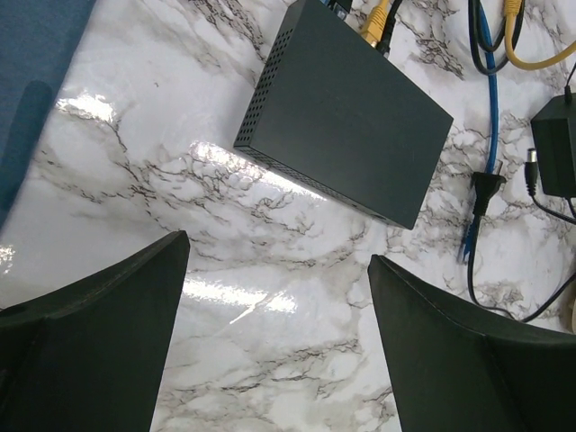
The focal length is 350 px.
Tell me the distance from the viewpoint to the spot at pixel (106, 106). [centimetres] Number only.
18.4
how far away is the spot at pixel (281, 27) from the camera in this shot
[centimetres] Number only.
22.3
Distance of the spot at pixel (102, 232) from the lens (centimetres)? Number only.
19.3
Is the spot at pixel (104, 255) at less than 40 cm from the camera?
Yes.
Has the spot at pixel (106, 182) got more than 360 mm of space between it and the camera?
No.
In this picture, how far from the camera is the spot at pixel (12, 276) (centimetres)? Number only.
17.6
